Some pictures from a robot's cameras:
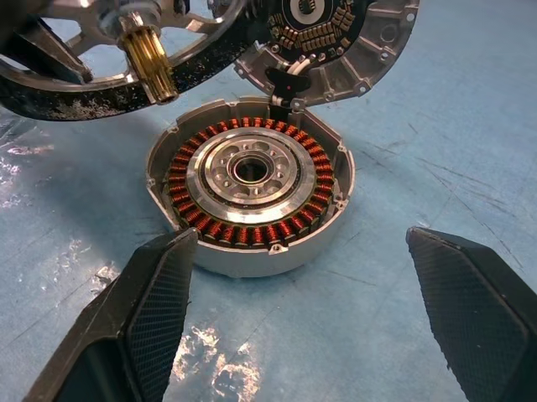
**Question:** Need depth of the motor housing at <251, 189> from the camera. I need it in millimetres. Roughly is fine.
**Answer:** 151 millimetres.

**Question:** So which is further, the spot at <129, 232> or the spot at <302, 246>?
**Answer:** The spot at <129, 232>.

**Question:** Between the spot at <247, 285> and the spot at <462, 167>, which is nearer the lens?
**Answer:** The spot at <247, 285>.

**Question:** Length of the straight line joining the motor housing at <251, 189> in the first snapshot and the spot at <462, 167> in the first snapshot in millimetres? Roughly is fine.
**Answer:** 139 millimetres.

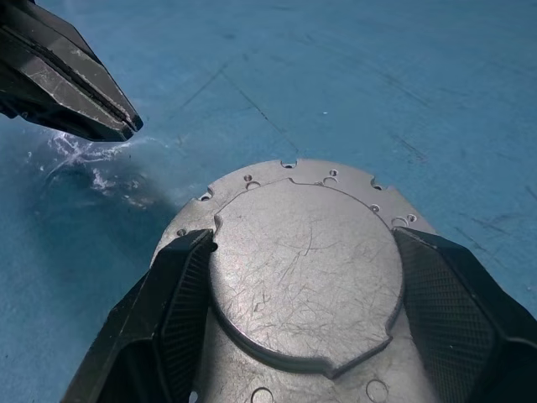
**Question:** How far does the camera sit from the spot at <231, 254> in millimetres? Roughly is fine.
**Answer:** 97 millimetres.

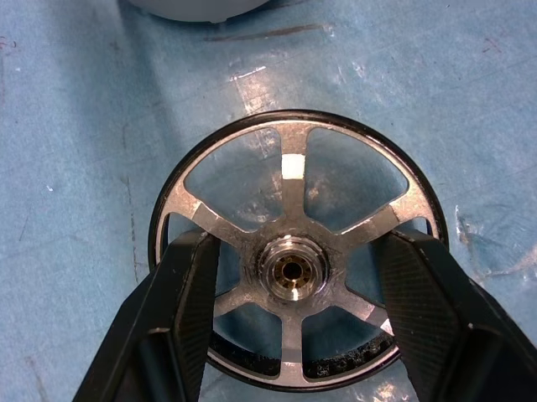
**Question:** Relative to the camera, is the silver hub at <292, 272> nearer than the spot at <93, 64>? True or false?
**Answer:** True.

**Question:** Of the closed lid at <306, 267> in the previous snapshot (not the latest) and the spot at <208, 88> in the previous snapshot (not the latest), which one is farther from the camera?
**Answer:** The spot at <208, 88> in the previous snapshot (not the latest).

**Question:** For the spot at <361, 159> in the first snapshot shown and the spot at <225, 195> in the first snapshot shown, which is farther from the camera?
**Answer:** The spot at <361, 159> in the first snapshot shown.

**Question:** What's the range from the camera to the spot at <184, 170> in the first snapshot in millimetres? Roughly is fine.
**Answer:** 158 millimetres.

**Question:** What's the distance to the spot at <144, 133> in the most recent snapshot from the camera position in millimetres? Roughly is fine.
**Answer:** 123 millimetres.

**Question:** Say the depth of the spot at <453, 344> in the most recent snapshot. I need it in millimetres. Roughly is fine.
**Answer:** 62 millimetres.

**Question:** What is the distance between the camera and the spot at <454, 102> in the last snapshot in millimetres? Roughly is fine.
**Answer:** 110 millimetres.

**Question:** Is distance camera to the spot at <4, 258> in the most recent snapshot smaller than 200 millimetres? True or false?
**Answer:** True.

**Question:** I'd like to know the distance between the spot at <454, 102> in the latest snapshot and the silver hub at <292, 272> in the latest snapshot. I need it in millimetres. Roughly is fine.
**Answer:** 80 millimetres.

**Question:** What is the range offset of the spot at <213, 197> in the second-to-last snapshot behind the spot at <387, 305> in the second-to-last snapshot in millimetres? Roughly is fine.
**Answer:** 32 millimetres.

